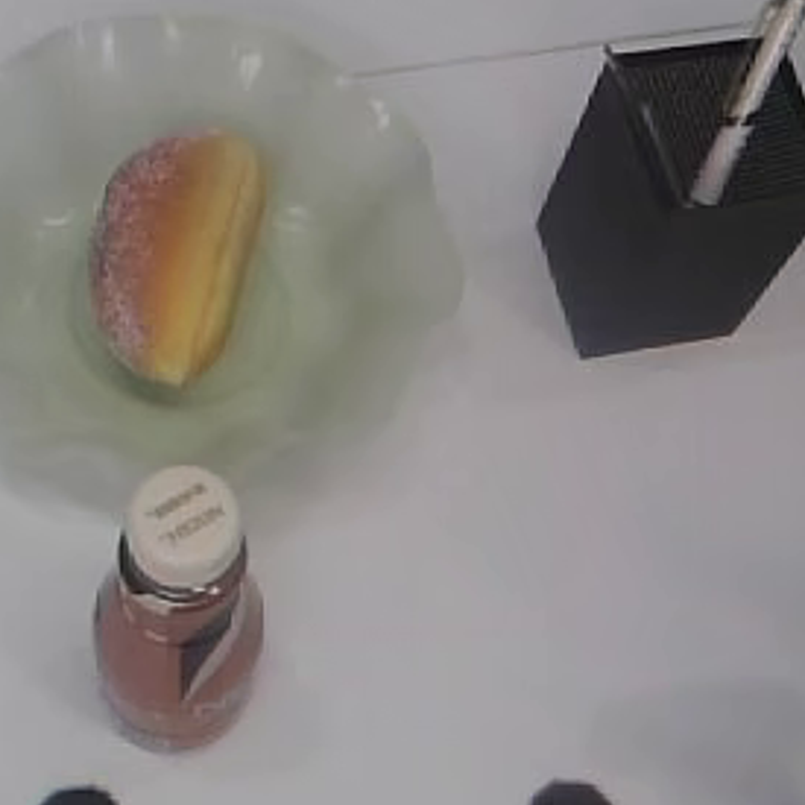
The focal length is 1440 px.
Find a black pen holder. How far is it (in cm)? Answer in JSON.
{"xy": [651, 267], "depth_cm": 54.8}
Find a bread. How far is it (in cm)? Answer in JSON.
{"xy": [182, 209], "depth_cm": 55.3}
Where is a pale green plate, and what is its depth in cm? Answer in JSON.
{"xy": [358, 273], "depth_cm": 59.8}
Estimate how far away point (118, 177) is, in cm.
56.0
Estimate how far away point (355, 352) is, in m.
0.58
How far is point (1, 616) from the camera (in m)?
0.55
